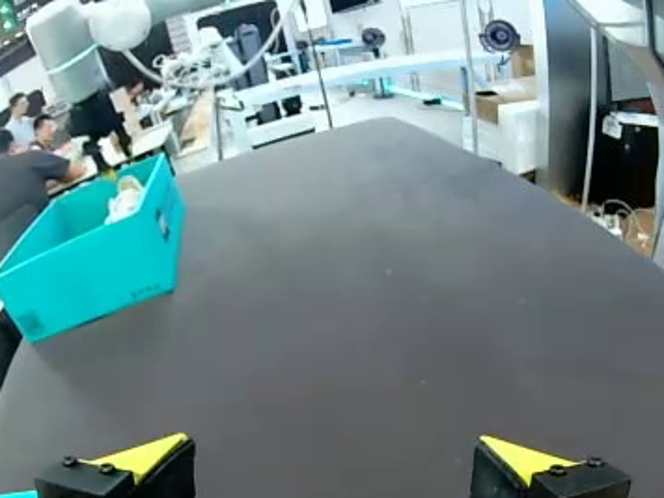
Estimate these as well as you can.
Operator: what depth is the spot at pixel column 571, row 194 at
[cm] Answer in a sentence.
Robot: From the lens, the spot at pixel column 571, row 194 is about 202.5 centimeters away.
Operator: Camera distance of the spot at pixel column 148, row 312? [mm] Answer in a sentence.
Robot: The depth of the spot at pixel column 148, row 312 is 536 millimeters.
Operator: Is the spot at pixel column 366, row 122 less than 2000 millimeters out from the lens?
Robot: Yes
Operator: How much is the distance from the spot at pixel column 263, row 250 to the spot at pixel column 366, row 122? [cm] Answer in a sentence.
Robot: From the spot at pixel column 263, row 250 to the spot at pixel column 366, row 122 it is 73.1 centimeters.
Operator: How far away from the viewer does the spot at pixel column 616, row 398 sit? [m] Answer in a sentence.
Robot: The distance from the camera to the spot at pixel column 616, row 398 is 0.277 meters.
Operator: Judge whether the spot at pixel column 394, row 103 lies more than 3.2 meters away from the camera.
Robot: Yes
